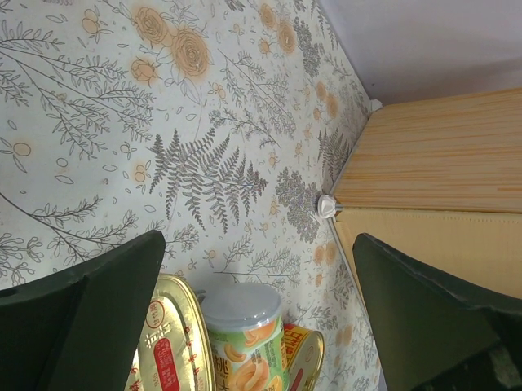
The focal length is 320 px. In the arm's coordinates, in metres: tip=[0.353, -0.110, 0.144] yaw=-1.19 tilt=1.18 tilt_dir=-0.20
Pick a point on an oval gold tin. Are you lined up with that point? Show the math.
Oval gold tin: at (174, 356)
Where the gripper would land if it went straight down: (110, 225)
Gap right in the picture: about 0.028 m
Gap up in the picture: about -0.095 m
Picture right, in the arm's axes = (cos(yaw), sin(yaw)) = (cos(-1.19), sin(-1.19)) = (0.372, -0.928)
Picture up, in the arm's axes = (-sin(yaw), cos(yaw)) = (0.928, 0.372)
Move = gap right * picture right + gap up * picture up = 0.028 * (0.372, -0.928) + (-0.095) * (0.928, 0.372) = (-0.078, -0.061) m
Goal = tip + move = (0.353, -0.110) + (-0.078, -0.061) = (0.275, -0.171) m
Length of the move = sqrt((-0.078)^2 + (-0.061)^2) = 0.099 m
Lined up (within 0.02 m)? 0.099 >= 0.02, so no
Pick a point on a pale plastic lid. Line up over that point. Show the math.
Pale plastic lid: at (245, 305)
Where the gripper would land if it went straight down: (110, 225)
Gap right in the picture: about 0.092 m
Gap up in the picture: about -0.072 m
Picture right, in the arm's axes = (cos(yaw), sin(yaw)) = (cos(-1.19), sin(-1.19)) = (0.372, -0.928)
Picture up, in the arm's axes = (-sin(yaw), cos(yaw)) = (0.928, 0.372)
Move = gap right * picture right + gap up * picture up = 0.092 * (0.372, -0.928) + (-0.072) * (0.928, 0.372) = (-0.033, -0.112) m
Goal = tip + move = (0.353, -0.110) + (-0.033, -0.112) = (0.320, -0.222) m
Length of the move = sqrt((-0.033)^2 + (-0.112)^2) = 0.117 m
Lined up before moving (within 0.02 m)? 0.117 >= 0.02, so no
